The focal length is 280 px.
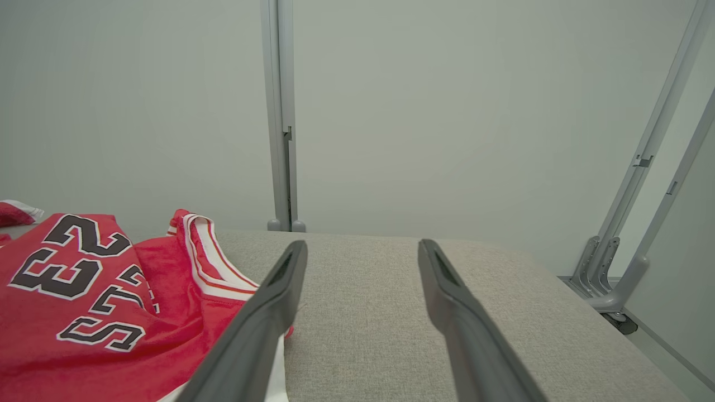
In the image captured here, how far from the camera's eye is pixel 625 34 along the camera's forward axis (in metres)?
0.633

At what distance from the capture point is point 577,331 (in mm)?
301

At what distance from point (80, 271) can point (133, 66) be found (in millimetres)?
663

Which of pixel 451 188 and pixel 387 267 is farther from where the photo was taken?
pixel 451 188

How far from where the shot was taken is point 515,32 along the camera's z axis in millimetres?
634

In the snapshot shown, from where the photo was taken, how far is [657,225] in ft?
2.271

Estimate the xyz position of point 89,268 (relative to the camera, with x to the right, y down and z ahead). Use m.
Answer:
(-0.249, 0.041, 0.248)

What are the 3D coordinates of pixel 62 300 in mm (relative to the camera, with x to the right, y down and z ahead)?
(-255, 65, 227)

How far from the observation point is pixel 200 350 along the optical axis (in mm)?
227

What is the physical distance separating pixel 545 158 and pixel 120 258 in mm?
937

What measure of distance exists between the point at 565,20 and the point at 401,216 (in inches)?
24.44

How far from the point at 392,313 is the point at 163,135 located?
77.0cm

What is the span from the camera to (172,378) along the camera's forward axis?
0.206m

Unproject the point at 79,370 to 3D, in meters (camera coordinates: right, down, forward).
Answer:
(-0.217, 0.114, 0.204)

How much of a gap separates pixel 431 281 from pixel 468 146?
0.750 metres

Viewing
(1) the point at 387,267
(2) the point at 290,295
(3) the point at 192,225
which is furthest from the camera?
(1) the point at 387,267

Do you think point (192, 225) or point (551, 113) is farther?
point (551, 113)

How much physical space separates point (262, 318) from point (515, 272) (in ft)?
1.412

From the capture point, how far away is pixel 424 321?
0.295m

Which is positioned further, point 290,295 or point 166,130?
point 166,130

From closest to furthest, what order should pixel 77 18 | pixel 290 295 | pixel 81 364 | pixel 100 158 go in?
pixel 290 295 → pixel 81 364 → pixel 77 18 → pixel 100 158

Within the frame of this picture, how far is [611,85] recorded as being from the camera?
682mm

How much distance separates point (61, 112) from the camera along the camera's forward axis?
68.6cm
